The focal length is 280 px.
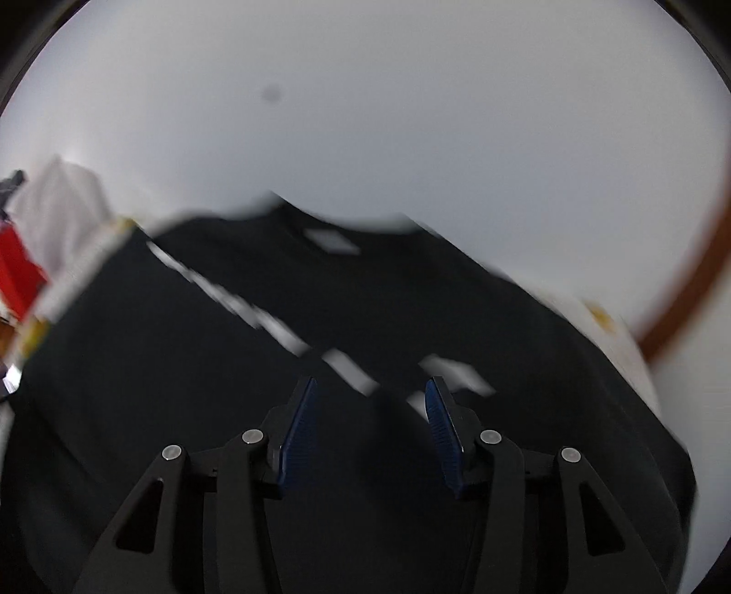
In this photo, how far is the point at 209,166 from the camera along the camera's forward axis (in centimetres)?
26.9

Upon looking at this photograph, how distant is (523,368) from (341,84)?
28.9 cm

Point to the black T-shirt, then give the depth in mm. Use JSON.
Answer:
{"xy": [228, 389], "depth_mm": 153}

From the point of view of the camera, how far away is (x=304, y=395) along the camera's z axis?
9.7cm

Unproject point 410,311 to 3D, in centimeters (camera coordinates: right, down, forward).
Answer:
(3.1, 0.0, 22.1)

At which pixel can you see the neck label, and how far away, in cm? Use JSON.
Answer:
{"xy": [331, 240], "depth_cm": 26.6}

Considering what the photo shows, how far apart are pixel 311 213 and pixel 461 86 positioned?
0.699ft

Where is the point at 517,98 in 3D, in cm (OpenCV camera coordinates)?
(13.9, -20.1, 18.3)

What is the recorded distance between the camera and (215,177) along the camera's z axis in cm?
28.0

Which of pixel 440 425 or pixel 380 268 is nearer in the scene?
pixel 440 425

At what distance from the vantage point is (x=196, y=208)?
30.9 centimetres

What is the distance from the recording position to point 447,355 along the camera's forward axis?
0.196m

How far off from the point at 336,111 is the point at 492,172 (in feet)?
0.547

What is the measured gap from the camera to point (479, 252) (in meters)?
0.315

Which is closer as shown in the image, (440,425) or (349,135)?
(440,425)

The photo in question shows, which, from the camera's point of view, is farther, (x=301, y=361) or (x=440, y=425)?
(x=301, y=361)

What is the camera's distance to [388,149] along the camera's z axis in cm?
24.6

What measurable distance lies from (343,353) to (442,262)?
13.2 centimetres

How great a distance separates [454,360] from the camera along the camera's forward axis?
193mm
